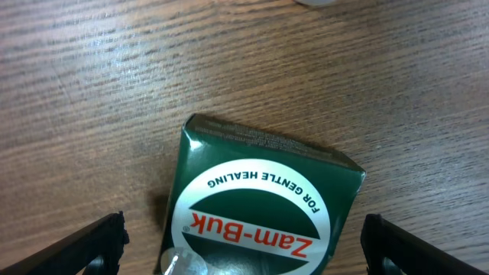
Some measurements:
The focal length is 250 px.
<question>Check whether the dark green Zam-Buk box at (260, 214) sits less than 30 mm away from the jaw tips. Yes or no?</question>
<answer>Yes.</answer>
